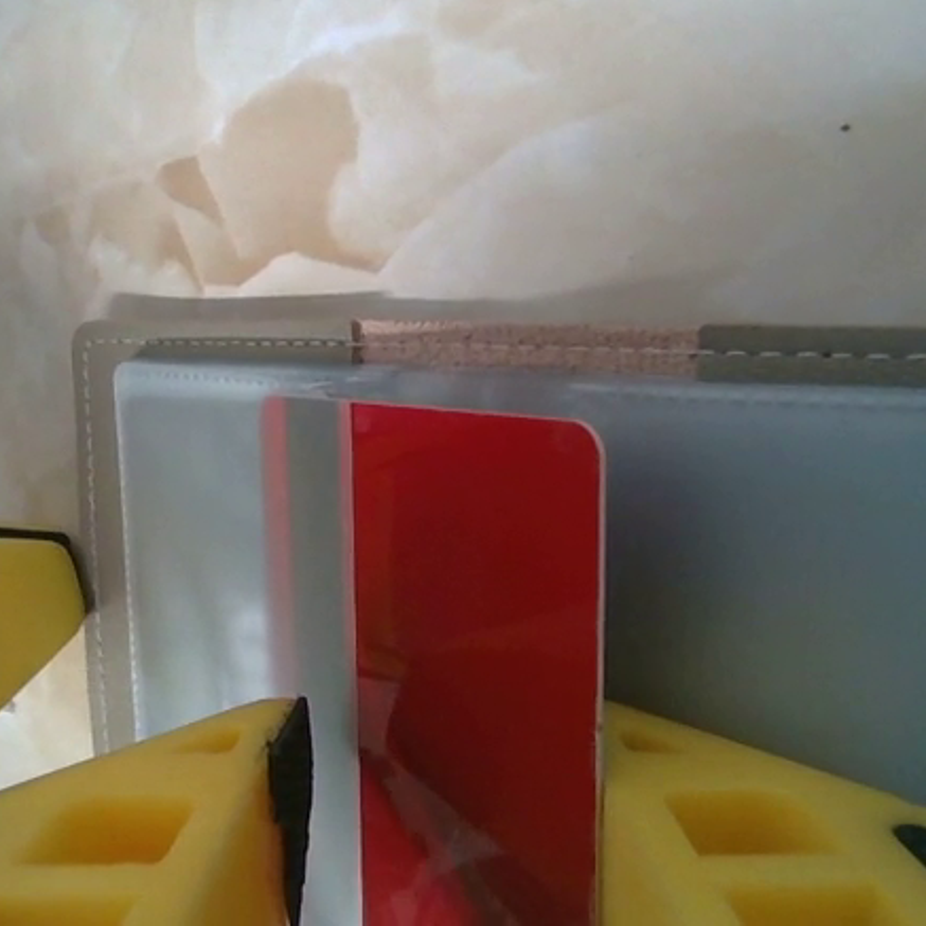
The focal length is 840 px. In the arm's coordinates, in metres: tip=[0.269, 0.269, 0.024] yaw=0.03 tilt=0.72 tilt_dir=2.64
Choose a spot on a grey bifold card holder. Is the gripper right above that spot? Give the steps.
Grey bifold card holder: pixel (857, 518)
Spot straight below the gripper: (431, 741)
Gap right in the image ≈ 0.039 m
Gap up in the image ≈ 0.028 m
Image right, in the arm's axes = (cos(yaw), sin(yaw)) = (cos(0.03), sin(0.03)) = (1.000, 0.030)
Image up, in the arm's axes = (-sin(yaw), cos(yaw)) = (-0.030, 1.000)
Move = gap right × image right + gap up × image up = 0.039 × (1.000, 0.030) + 0.028 × (-0.030, 1.000) = (0.038, 0.029) m
New position = tip + move = (0.269, 0.269) + (0.038, 0.029) = (0.307, 0.298) m
Distance to move = √(0.038² + 0.029²) = 0.048 m
Lined up (within 0.02 m)? 0.048 ≥ 0.02, so no
